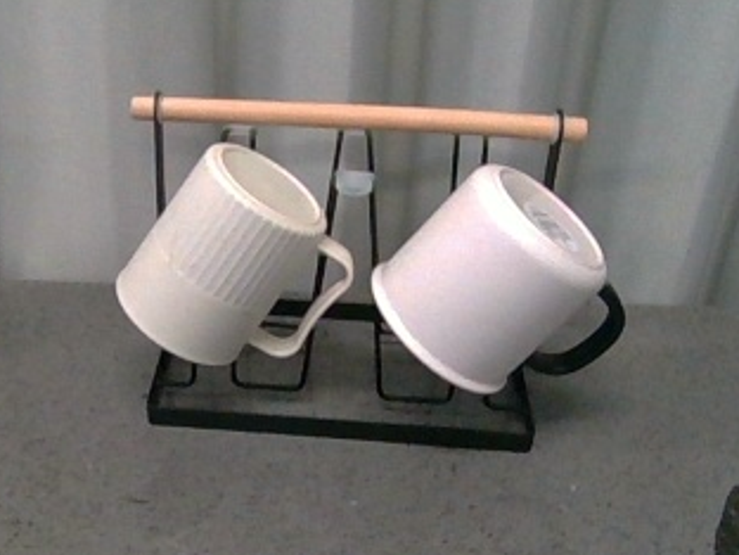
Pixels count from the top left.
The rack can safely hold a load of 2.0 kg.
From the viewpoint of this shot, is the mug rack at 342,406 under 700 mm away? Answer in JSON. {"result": true}
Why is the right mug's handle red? The right mug's handle is black, not red.
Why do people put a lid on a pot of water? A lid traps heat, so the water boils faster.
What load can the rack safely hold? 2.0 kg
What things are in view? Two white mugs, a black wire rack with a wooden bar, a grey surface and a pale curtain-like backdrop.
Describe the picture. Two white mugs hang upside down at a slant on a black metal rack with a wooden top bar, standing on a grey surface.
